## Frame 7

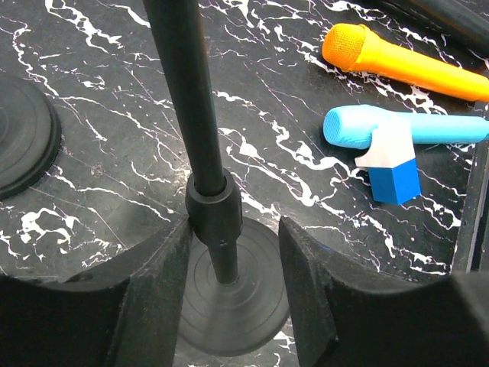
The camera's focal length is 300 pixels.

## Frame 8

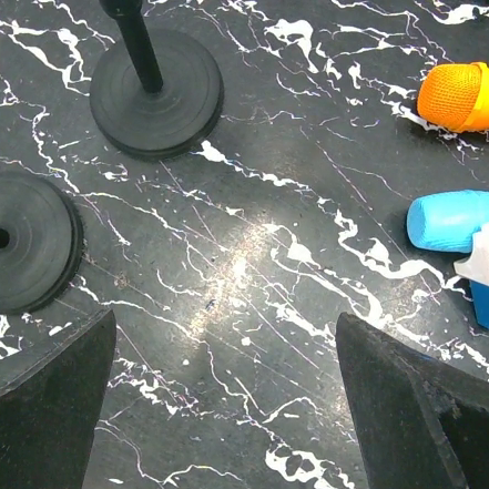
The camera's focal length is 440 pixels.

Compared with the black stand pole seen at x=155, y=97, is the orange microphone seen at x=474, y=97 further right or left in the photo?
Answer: Right
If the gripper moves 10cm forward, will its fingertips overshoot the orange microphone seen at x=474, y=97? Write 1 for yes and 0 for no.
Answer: 0
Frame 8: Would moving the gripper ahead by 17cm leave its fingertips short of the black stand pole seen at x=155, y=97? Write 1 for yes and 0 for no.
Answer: 1
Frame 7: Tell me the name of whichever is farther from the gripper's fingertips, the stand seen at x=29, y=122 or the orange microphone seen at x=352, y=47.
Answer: The orange microphone
